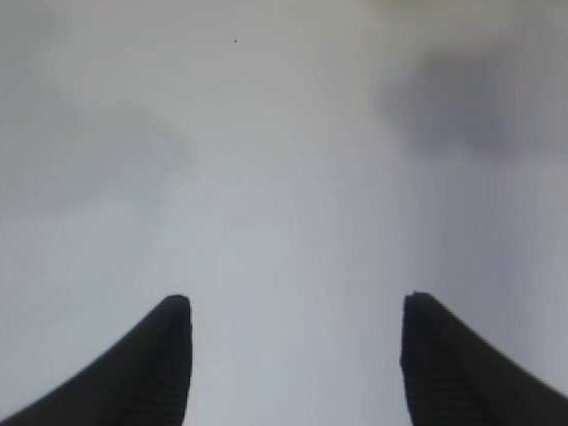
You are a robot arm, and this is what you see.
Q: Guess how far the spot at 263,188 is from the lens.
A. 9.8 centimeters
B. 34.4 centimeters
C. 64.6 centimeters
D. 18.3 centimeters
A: B. 34.4 centimeters
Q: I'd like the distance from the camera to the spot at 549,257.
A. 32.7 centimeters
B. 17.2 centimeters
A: A. 32.7 centimeters
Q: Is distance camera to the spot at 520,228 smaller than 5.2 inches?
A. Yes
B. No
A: B. No
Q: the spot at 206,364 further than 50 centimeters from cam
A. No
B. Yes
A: A. No
